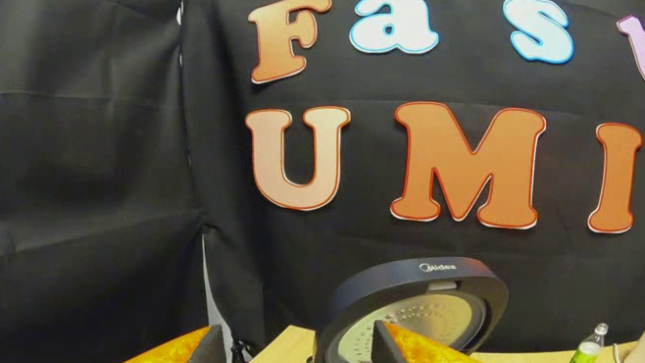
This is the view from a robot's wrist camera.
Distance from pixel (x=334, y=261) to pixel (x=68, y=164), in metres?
About 0.750 m.
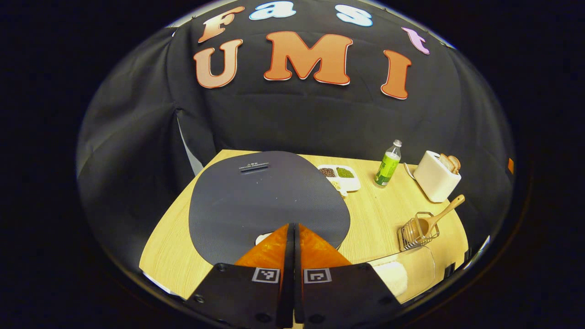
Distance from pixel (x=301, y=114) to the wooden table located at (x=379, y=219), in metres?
About 0.556 m.
